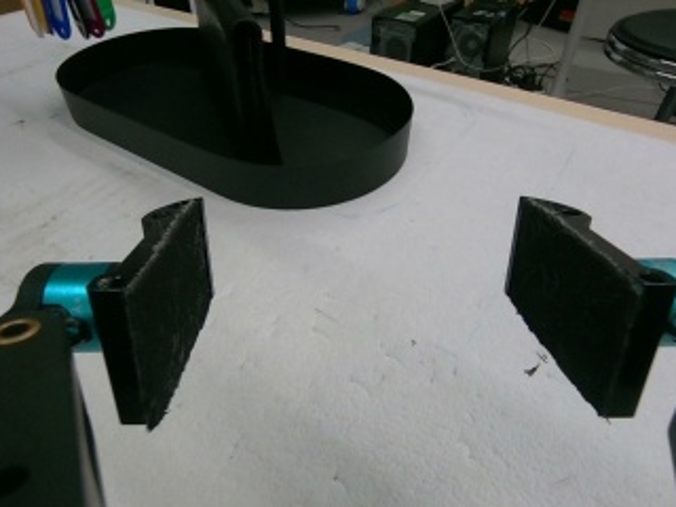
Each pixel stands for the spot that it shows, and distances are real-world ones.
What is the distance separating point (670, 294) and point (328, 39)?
8.577 feet

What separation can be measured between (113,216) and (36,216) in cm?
4.6

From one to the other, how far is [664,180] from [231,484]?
306 mm

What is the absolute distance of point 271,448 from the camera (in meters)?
0.164

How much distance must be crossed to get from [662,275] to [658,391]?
142 mm

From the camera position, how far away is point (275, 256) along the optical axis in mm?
239

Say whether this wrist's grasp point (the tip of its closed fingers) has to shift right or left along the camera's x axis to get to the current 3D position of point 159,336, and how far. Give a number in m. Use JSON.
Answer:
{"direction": "left", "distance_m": 0.037}

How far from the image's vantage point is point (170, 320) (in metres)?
0.086

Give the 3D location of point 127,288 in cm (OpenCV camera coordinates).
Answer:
(-3.3, 0.5, 7.1)

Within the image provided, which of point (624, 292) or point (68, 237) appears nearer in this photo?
point (624, 292)

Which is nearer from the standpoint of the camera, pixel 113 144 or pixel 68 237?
pixel 68 237

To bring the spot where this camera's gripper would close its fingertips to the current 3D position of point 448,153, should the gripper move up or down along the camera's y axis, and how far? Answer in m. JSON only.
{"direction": "up", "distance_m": 0.075}

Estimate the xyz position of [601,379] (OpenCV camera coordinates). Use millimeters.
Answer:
(46, 22, 81)

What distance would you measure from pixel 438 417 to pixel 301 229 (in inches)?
4.92

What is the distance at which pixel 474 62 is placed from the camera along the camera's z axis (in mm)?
1617

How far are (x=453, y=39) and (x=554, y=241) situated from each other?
1729mm

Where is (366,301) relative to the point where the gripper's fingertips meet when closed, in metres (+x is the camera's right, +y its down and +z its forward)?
(0.008, 0.016, 0.105)

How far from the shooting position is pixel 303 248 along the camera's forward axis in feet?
0.799

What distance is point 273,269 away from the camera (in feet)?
0.760

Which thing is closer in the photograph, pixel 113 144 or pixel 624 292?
pixel 624 292

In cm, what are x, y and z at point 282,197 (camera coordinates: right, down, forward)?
(-3.2, -3.2, 26.2)

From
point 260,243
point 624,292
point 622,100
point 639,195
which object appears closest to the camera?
point 624,292

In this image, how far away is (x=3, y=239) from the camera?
24.7cm

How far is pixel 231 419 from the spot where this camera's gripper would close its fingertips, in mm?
94

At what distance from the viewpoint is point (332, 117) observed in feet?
1.161

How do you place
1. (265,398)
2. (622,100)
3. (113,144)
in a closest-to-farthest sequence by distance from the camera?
(265,398), (113,144), (622,100)

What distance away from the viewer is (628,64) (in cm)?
85.8
